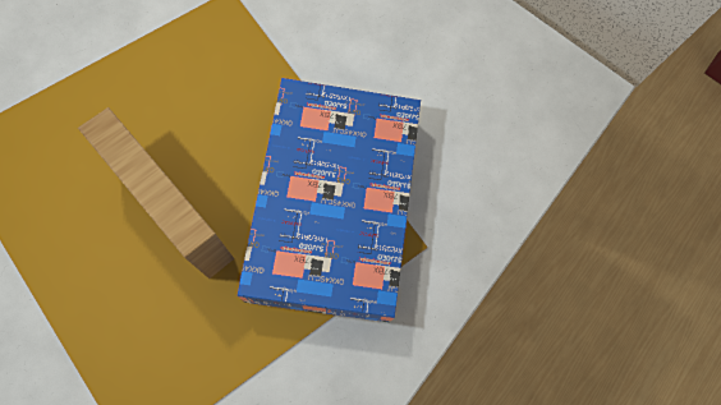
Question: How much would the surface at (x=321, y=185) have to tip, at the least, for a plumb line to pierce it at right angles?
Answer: 0 deg

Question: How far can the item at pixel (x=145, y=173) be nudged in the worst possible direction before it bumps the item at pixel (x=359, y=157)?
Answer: 18 mm

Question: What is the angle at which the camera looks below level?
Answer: 74 deg

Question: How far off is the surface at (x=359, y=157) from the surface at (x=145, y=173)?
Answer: 199 mm

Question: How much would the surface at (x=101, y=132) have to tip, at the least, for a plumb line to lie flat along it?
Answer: 90 deg

